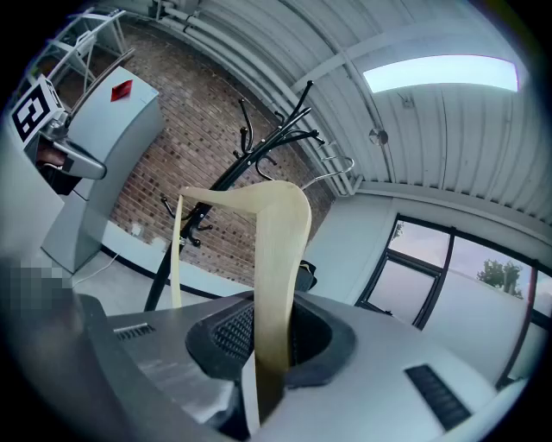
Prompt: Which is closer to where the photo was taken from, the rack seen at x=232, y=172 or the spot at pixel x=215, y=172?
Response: the rack seen at x=232, y=172

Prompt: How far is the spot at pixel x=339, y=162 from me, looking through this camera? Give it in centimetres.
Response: 162.6 centimetres

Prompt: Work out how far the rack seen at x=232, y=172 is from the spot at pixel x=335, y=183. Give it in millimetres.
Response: 2093 millimetres

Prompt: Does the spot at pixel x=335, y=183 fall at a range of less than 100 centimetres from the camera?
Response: no

